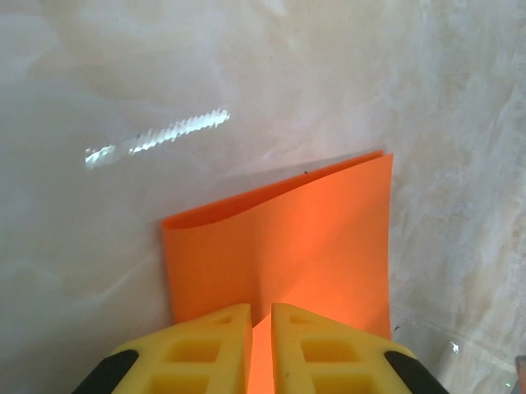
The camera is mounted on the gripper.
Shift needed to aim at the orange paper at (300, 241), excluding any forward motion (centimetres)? Approximately 1.3 centimetres right and 1.4 centimetres up.
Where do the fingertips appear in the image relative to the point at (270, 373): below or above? The fingertips appear above the point at (270, 373) in the image.
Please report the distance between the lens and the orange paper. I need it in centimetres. 10.5 centimetres.
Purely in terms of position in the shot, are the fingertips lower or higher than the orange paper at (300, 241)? In the shot, the fingertips appear lower than the orange paper at (300, 241).
